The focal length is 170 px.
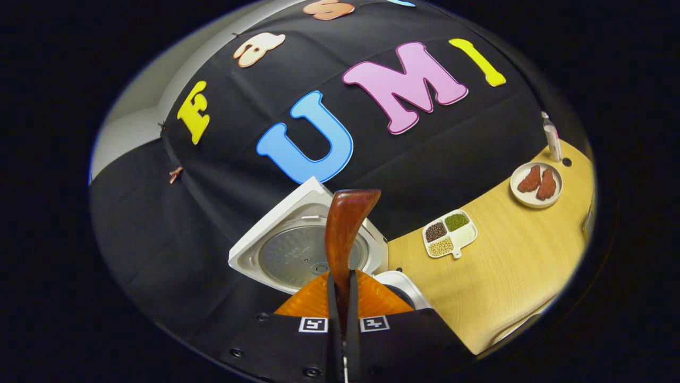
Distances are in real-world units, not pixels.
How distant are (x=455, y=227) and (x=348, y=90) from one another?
0.577 meters

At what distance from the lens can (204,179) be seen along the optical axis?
58.2cm

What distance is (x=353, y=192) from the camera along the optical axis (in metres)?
0.099

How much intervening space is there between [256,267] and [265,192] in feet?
1.418

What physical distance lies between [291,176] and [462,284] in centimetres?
64.3

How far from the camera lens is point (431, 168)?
51.5 cm

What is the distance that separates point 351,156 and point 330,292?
499mm

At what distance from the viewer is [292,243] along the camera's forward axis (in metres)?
0.235

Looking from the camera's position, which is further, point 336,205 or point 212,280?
point 212,280

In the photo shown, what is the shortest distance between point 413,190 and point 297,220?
474 millimetres

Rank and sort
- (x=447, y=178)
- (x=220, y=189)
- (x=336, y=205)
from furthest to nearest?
(x=220, y=189) → (x=447, y=178) → (x=336, y=205)

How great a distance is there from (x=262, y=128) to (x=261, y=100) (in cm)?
12.9

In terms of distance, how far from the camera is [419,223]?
2.063 feet

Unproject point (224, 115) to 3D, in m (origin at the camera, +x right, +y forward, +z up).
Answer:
(-0.490, 0.514, 0.386)

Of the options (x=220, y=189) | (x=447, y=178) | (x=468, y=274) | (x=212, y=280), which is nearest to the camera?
(x=468, y=274)

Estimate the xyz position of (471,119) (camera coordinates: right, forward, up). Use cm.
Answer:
(45.2, 39.7, 29.6)

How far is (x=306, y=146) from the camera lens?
0.540 meters

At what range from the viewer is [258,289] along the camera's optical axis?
0.707 metres

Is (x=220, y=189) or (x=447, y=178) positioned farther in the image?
(x=220, y=189)

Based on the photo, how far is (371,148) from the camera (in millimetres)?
523

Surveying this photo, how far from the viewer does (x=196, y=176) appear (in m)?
0.575

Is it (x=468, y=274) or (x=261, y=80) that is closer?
(x=468, y=274)

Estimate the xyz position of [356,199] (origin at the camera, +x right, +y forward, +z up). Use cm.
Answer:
(0.9, 9.7, -0.2)
